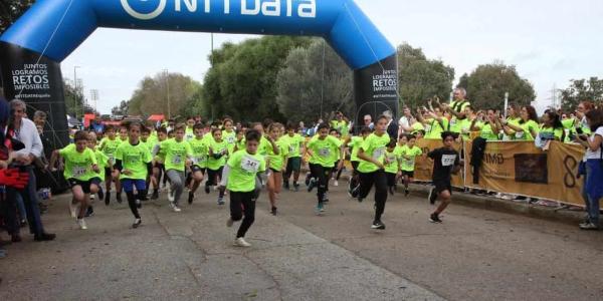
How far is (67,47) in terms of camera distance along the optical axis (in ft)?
43.2

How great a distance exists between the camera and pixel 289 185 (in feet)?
51.4

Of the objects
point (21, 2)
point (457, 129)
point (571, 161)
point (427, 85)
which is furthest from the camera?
point (427, 85)

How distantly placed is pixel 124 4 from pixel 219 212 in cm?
625

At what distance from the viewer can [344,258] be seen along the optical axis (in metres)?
6.21

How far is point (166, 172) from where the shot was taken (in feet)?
37.0

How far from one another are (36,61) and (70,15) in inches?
52.4

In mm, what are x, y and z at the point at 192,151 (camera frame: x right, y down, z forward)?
(-2348, 11, 12070)

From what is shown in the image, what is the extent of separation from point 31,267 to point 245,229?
2.45m

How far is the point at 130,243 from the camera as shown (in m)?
7.32

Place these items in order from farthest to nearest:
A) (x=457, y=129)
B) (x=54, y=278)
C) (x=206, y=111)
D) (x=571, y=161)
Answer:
(x=206, y=111), (x=457, y=129), (x=571, y=161), (x=54, y=278)

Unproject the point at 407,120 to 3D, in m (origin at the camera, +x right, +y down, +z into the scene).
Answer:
(2.83, -0.79, 14.98)

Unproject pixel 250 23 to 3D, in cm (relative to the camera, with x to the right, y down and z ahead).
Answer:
(-131, -328, 1447)

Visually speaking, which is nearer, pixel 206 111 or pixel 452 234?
pixel 452 234

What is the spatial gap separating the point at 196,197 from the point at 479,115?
6615 mm

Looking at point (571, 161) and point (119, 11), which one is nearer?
point (571, 161)

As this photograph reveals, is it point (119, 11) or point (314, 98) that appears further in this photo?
point (314, 98)

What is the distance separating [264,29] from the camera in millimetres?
14805

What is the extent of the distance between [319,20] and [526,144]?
22.5 feet

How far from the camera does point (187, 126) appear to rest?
1600 centimetres

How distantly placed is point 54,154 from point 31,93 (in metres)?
4.40

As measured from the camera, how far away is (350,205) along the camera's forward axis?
11250mm

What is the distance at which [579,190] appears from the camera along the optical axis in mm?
8797
